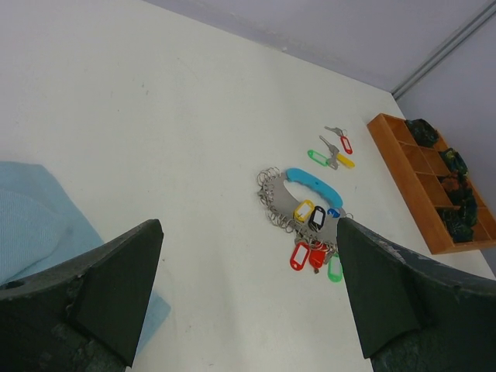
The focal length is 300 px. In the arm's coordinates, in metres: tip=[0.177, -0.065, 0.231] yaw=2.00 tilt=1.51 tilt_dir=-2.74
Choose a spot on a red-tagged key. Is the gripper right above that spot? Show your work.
Red-tagged key: at (302, 249)
Where the gripper would land: (149, 316)
Offset right in the picture ≈ 0.203 m
Offset up in the picture ≈ 0.113 m
Picture right, in the arm's axes = (cos(yaw), sin(yaw)) = (cos(2.00), sin(2.00)) = (-0.416, 0.909)
Picture up, in the arm's axes = (-sin(yaw), cos(yaw)) = (-0.909, -0.416)
Move = offset right × picture right + offset up × picture up = 0.203 × (-0.416, 0.909) + 0.113 × (-0.909, -0.416) = (-0.187, 0.138) m
Target = tip + move = (0.177, -0.065) + (-0.187, 0.138) = (-0.010, 0.073) m
Length of the move = √((-0.187)² + 0.138²) = 0.232 m
Lined up (within 0.02 m)? 0.232 ≥ 0.02, so no
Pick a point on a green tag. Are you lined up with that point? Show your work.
Green tag: at (335, 269)
Where the gripper would land: (149, 316)
Offset right in the picture ≈ 0.262 m
Offset up in the picture ≈ 0.092 m
Picture right, in the arm's axes = (cos(yaw), sin(yaw)) = (cos(2.00), sin(2.00)) = (-0.416, 0.909)
Picture up, in the arm's axes = (-sin(yaw), cos(yaw)) = (-0.909, -0.416)
Move = offset right × picture right + offset up × picture up = 0.262 × (-0.416, 0.909) + 0.092 × (-0.909, -0.416) = (-0.193, 0.200) m
Target = tip + move = (0.177, -0.065) + (-0.193, 0.200) = (-0.016, 0.135) m
Length of the move = √((-0.193)² + 0.200²) = 0.278 m
Lined up (within 0.02 m)? 0.278 ≥ 0.02, so no
